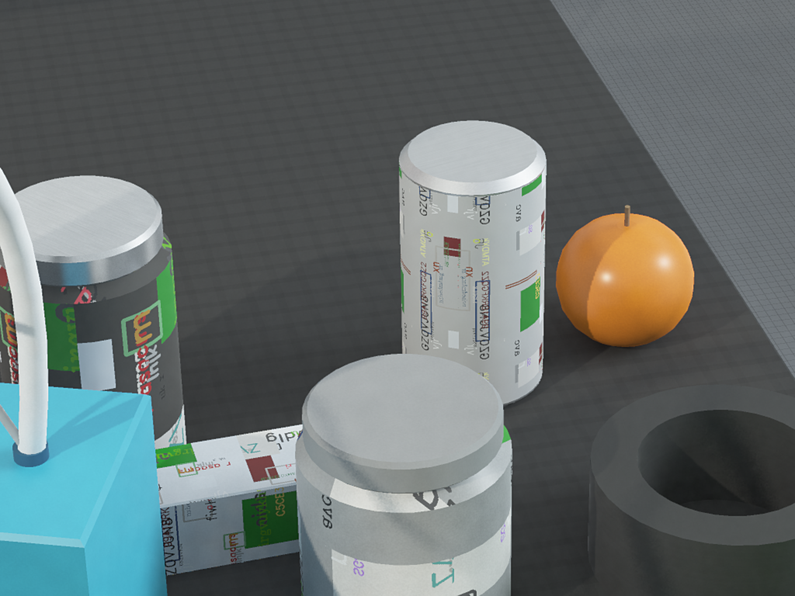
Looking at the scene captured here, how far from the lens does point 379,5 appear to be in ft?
5.038

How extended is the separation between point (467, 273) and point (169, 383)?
5.60 inches

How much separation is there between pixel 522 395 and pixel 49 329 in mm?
237

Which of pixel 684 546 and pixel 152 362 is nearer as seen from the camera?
pixel 684 546

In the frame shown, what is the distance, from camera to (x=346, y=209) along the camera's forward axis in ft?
4.342

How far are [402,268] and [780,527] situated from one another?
0.764 ft

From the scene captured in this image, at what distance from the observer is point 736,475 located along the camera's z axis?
1092 mm

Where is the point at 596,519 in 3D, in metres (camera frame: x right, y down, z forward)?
(0.083, 0.092, 1.040)

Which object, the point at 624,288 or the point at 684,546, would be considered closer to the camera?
the point at 684,546

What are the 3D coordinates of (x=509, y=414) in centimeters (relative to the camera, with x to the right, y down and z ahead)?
(5.2, 5.4, 115.9)

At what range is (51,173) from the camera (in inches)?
53.62

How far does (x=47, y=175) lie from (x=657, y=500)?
18.69 inches

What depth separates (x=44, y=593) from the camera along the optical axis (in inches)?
35.01

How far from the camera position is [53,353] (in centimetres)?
105.2

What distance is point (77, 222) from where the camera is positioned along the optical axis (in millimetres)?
1054

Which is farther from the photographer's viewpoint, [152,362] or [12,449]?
[152,362]

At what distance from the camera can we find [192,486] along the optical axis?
3.452 ft
